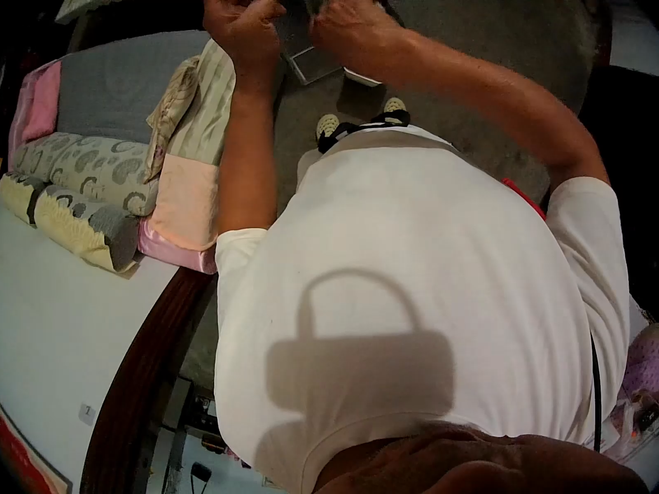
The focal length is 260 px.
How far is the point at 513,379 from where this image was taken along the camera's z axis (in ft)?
0.342

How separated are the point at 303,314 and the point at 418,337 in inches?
3.32

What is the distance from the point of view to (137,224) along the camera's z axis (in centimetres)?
74.5

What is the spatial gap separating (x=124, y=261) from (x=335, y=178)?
0.876 m

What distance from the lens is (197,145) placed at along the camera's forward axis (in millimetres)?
653

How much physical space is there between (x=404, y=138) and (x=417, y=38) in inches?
5.50

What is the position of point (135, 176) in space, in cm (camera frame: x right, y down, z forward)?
(-68.4, -25.6, 67.6)

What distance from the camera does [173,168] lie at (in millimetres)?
666

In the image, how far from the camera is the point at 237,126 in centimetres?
25.0

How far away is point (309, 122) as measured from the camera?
3.822 feet

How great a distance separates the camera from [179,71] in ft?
1.745

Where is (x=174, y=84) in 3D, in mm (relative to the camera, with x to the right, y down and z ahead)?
(-472, -494, 540)

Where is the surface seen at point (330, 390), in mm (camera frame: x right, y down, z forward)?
(0, 88, 139)

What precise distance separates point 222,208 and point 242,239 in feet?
0.154

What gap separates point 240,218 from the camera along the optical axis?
30.8 cm

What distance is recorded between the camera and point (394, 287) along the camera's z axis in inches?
6.17
